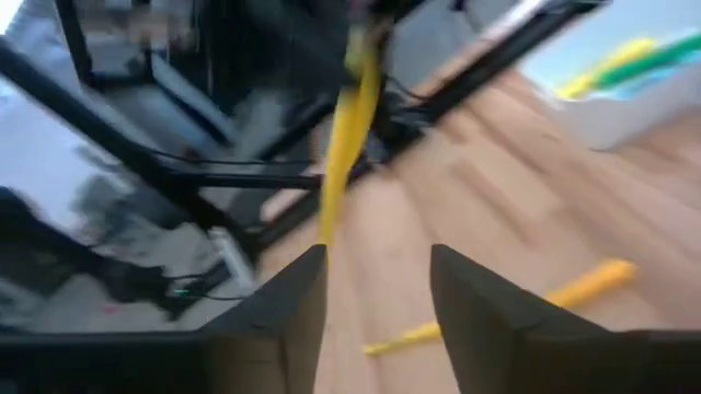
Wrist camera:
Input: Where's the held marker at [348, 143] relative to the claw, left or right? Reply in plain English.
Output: Easy: left.
